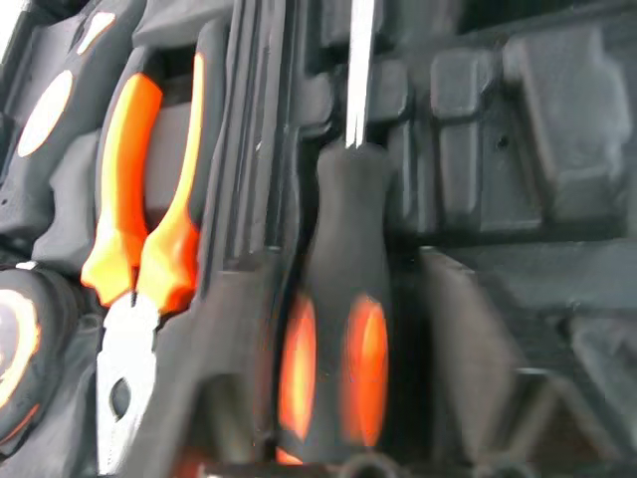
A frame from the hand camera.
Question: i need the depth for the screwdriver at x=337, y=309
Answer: About 3.0 inches.

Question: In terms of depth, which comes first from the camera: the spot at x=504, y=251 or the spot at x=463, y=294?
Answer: The spot at x=463, y=294, by the look of it.

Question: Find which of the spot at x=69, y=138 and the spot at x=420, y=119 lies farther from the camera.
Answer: My answer is the spot at x=69, y=138.

